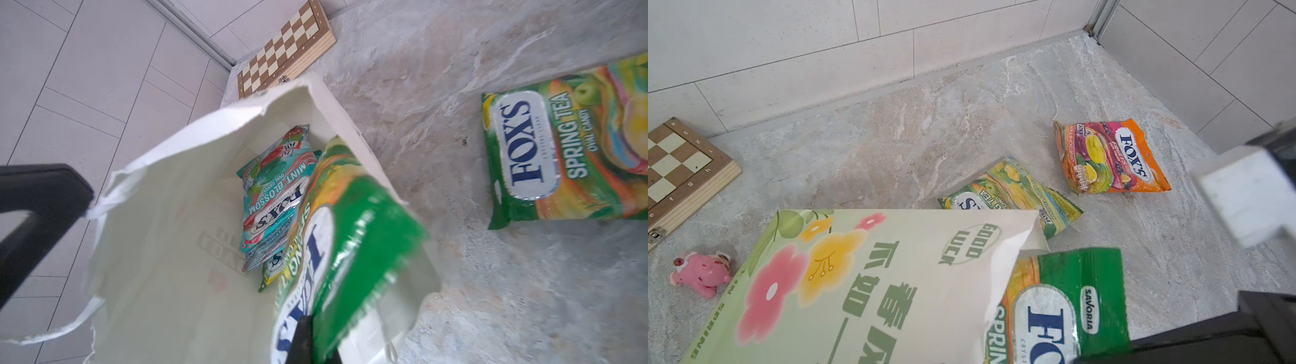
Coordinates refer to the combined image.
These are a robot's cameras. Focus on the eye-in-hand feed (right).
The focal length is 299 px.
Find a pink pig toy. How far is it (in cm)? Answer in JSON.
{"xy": [703, 272], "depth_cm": 33.1}
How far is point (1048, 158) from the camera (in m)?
0.49
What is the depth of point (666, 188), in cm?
37.6
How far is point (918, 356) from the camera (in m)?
0.12
